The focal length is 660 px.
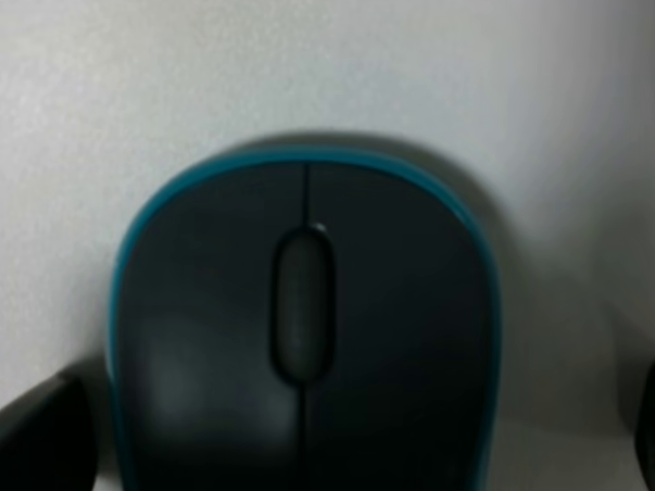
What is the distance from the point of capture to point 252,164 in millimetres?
100

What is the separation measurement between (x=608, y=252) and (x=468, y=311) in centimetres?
3.7

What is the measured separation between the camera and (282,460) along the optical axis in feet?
0.313

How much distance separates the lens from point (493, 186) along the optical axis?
0.378ft

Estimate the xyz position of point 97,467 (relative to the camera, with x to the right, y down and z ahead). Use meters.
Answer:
(-0.041, 0.039, 0.118)

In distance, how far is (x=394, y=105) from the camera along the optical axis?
11.1 centimetres

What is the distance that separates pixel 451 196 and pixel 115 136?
0.057m

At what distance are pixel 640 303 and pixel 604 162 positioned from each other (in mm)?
28

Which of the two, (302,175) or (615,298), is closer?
(302,175)

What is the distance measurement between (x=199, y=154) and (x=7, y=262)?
0.040 metres

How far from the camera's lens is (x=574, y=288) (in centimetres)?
12.1

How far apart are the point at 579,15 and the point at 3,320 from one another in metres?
0.113

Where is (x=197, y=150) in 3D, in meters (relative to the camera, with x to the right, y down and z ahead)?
(-0.022, -0.016, 0.113)

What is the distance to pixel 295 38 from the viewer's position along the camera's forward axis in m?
0.107

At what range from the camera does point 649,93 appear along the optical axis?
0.111 metres

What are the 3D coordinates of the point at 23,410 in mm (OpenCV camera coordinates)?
(-45, 24, 98)

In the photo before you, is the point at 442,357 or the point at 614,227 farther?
the point at 614,227

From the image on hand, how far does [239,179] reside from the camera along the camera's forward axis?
0.099 m

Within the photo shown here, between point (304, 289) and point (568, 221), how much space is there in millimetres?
52

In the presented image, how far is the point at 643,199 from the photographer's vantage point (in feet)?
0.381

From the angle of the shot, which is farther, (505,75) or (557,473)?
(557,473)
